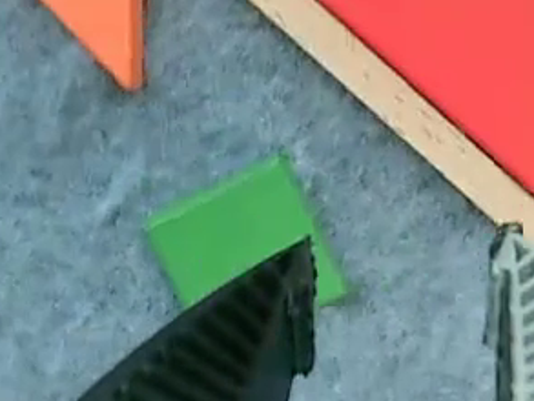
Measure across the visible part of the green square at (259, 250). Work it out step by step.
Actual size ≈ 3.7 cm
Edge pixels: (174, 290), (318, 223)
Apparent size = sqrt((318 - 174)^2 + (290 - 223)^2) = 159 px
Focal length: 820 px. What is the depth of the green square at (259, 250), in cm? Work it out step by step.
Depth = focal length * actual size / apparent size = 820 * 3.7 / 159 = 19.1 cm
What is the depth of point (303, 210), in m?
0.184
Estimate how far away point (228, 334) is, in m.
0.107
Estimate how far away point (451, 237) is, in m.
0.192
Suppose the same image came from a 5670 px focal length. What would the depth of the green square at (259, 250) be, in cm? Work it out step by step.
Depth = focal length * actual size / apparent size = 5670 * 3.7 / 159 = 131.9 cm
